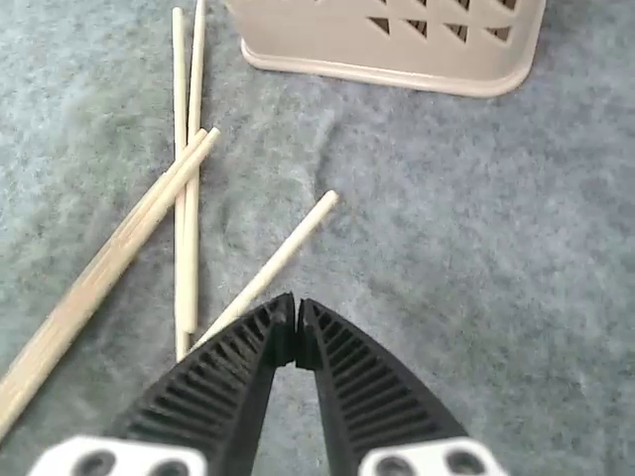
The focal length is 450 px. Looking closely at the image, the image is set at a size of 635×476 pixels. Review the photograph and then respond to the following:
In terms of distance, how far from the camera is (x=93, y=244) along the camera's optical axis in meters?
0.22

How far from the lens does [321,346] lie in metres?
0.11

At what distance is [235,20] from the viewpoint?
0.694ft

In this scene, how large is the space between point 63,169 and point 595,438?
26.5cm

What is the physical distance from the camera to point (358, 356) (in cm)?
10.7

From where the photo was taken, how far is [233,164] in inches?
8.48

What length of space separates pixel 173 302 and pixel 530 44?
0.637ft

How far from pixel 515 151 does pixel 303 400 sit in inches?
5.22

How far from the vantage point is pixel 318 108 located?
0.708 feet

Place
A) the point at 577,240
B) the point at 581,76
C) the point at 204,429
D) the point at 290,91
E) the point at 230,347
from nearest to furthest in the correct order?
the point at 204,429
the point at 230,347
the point at 577,240
the point at 581,76
the point at 290,91

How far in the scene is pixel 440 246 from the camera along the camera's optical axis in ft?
0.59

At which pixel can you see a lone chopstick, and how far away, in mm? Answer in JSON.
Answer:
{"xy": [283, 253], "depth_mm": 191}

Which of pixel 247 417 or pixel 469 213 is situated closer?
pixel 247 417

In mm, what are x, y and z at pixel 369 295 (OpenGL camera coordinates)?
(17, -22, -179)

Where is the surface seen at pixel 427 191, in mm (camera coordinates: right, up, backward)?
(42, 20, -189)

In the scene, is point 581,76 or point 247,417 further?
point 581,76

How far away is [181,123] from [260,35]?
0.06 metres

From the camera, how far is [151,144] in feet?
0.76
